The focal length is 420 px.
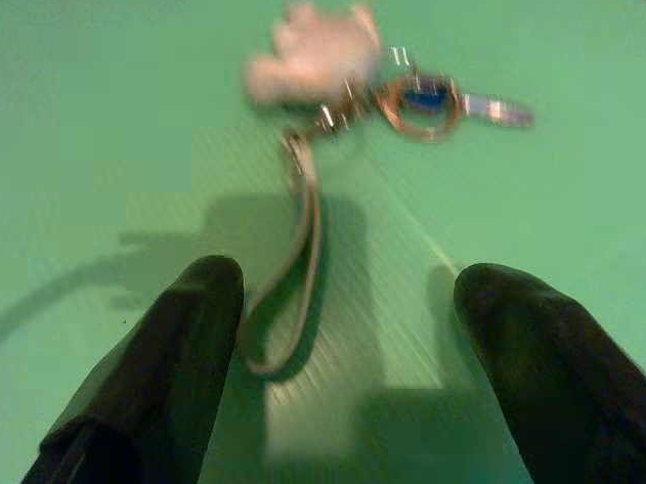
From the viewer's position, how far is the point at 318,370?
103 mm

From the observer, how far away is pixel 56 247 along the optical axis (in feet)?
0.385

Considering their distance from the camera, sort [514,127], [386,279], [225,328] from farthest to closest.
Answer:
[514,127] → [386,279] → [225,328]

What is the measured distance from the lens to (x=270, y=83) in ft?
0.383

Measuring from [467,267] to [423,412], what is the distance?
37 mm

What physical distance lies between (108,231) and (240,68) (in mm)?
69

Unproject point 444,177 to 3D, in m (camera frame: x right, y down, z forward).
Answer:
(0.037, -0.020, 0.126)

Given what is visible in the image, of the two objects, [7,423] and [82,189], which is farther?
[82,189]

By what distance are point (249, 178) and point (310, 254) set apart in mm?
32

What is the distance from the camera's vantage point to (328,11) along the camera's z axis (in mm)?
150

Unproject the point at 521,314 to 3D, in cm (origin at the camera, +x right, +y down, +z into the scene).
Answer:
(3.6, 1.3, 7.5)

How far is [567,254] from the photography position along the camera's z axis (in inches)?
4.59

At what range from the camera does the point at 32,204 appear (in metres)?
0.123

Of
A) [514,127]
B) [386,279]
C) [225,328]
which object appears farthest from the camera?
[514,127]

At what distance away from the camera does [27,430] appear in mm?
98

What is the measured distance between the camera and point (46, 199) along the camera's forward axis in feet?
0.405

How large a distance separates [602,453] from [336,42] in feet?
0.370

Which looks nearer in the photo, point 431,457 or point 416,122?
point 431,457

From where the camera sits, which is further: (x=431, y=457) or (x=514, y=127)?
(x=514, y=127)

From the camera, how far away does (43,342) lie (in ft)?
0.349

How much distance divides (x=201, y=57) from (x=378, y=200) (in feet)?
0.264

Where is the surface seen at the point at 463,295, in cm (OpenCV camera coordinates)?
(3.3, 1.2, 9.7)
